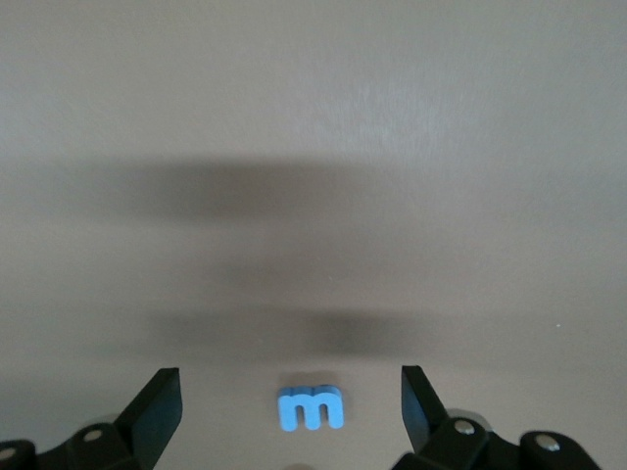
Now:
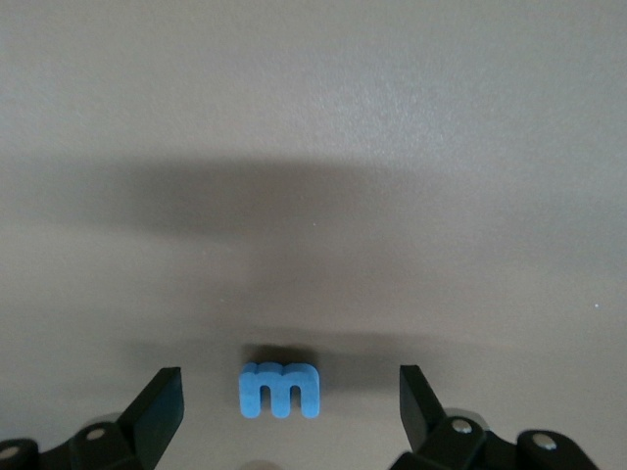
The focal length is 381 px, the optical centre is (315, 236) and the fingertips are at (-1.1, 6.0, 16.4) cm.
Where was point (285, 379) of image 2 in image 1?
[314, 399]
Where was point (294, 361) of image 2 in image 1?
[321, 384]
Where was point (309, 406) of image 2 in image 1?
[334, 419]
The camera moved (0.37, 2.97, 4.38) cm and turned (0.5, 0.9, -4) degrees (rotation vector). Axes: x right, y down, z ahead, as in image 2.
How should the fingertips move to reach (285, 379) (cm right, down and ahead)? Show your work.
Same point in image 1: (314, 399)
Lens distortion: small
Corrected for the turn = (314, 399) rotated by (-0.5, -0.9, 4) degrees = (296, 402)
Disparity in y = 402 − 379 = 23 px
Pixels from centre = 402 − 236 = 166 px
Depth = (focal length × move down − pixels from centre × move ahead) / disparity = (381 × 2.97 − 166 × 4.38) / 23 = (1131.57 − 727.08) / 23 = 404.49 / 23 = 17.6 cm
Right of the camera = (x − centre x) × depth / focal length = (285 − 315) × 17.6 / 381 = -1.4 cm
Down from the camera = (y − centre y) × depth / focal length = (379 − 236) × 17.6 / 381 = 6.6 cm
Offset = (right, down, depth) − fingertips = (-1.4, 6.6, 17.6) − (-1.1, 6.0, 16.4) = (-0.3, 0.6, 1.2) cm
Between the fingers? maybe
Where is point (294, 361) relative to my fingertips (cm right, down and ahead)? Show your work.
Same point in image 1: (321, 384)
Lens distortion: small
Corrected for the turn = (321, 384) rotated by (-0.5, -0.9, 4) degrees = (305, 388)
Disparity in y = 388 − 361 = 27 px
Pixels from centre = 388 − 236 = 152 px
Depth = (focal length × move down − pixels from centre × move ahead) / disparity = (381 × 2.97 − 152 × 4.38) / 27 = (1131.57 − 665.76) / 27 = 465.81 / 27 = 17.3 cm
Right of the camera = (x − centre x) × depth / focal length = (294 − 315) × 17.3 / 381 = -1.0 cm
Down from the camera = (y − centre y) × depth / focal length = (361 − 236) × 17.3 / 381 = 5.7 cm
Offset = (right, down, depth) − fingertips = (-1.0, 5.7, 17.3) − (-1.1, 6.0, 16.4) = (0.1, -0.3, 0.9) cm
Between the fingers? maybe
